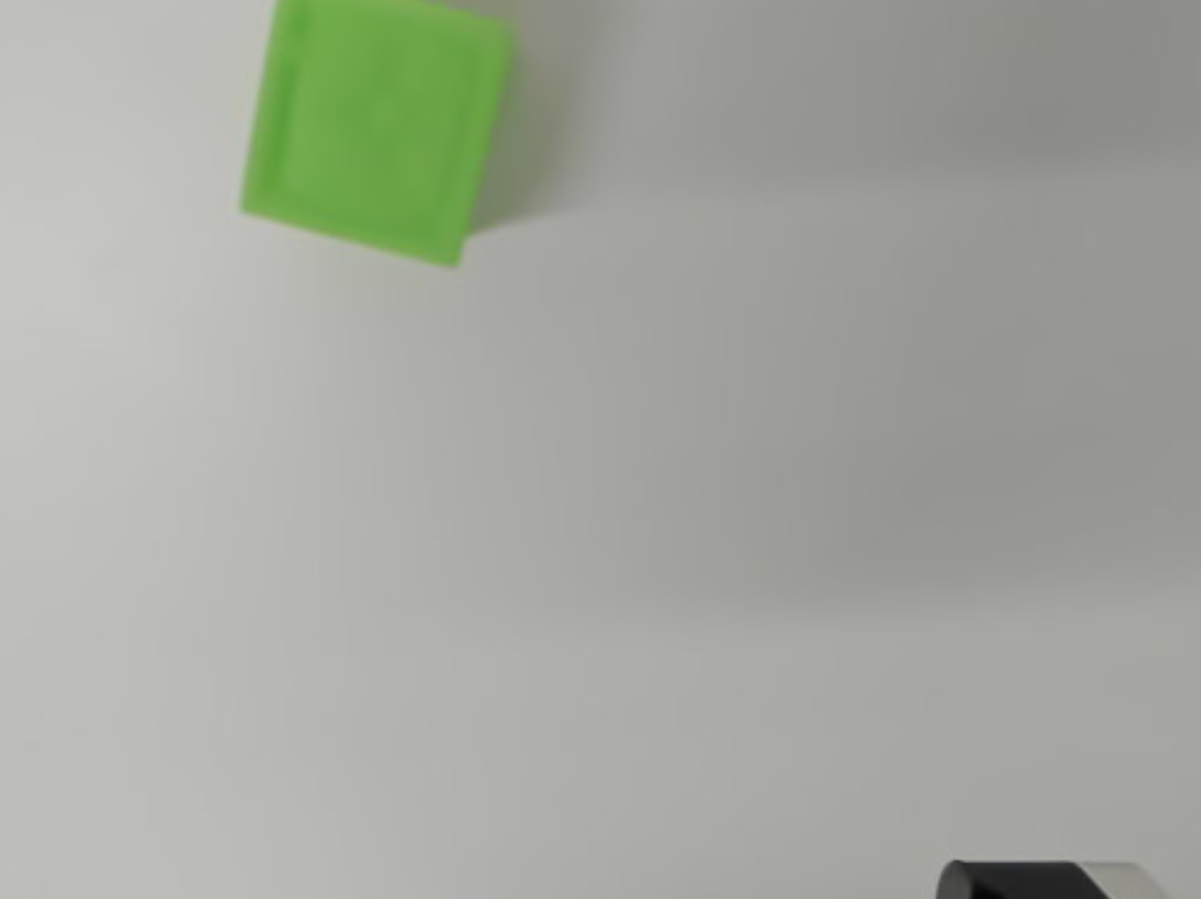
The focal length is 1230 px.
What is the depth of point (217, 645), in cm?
38.2
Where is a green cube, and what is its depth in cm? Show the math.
Pixel: (385, 83)
Edges: (264, 86), (490, 145)
Size in pixels = sqrt((490 - 264)^2 + (145 - 86)^2) = 234 px
True size: about 5.2 cm
Distance from the camera = focal length * true size / size in pixels = 1230 * 5.2 / 234 = 27.3 cm
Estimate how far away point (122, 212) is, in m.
0.336
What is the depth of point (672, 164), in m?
0.333
